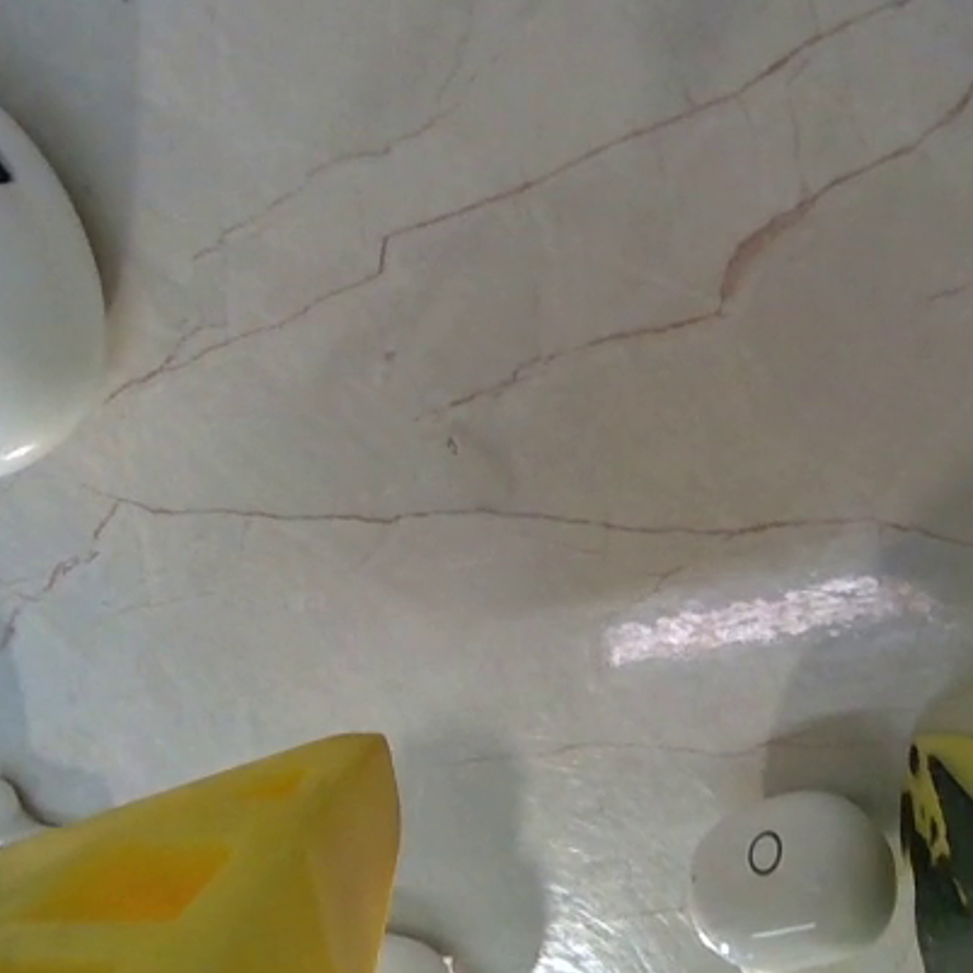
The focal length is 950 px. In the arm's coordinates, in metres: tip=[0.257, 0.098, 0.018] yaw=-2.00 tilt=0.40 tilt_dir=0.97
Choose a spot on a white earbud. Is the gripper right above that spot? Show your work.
White earbud: at (797, 870)
Spot straight below the gripper: (682, 720)
Error right in the image ≈ 0.015 m
Error up in the image ≈ -0.009 m
Image right, in the arm's axes = (cos(yaw), sin(yaw)) = (cos(-2.00), sin(-2.00)) = (-0.416, -0.909)
Image up, in the arm's axes = (-sin(yaw), cos(yaw)) = (0.909, -0.416)
Move = error right × image right + error up × image up = 0.015 × (-0.416, -0.909) + (-0.009) × (0.909, -0.416) = (-0.014, -0.010) m
Goal = tip + move = (0.257, 0.098) + (-0.014, -0.010) = (0.243, 0.088) m
Length of the move = √((-0.014)² + (-0.010)²) = 0.017 m
Lined up (within 0.02 m)? 0.017 < 0.02, so yes
